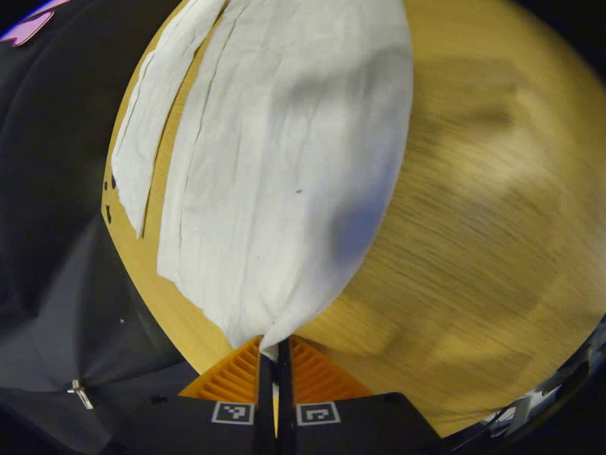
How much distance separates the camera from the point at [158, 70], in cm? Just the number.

24.0

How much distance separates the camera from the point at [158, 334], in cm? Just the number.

53.0

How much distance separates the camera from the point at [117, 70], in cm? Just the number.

31.3

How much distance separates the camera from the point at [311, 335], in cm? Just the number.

11.8

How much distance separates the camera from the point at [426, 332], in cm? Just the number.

8.2

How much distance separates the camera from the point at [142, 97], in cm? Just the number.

26.7

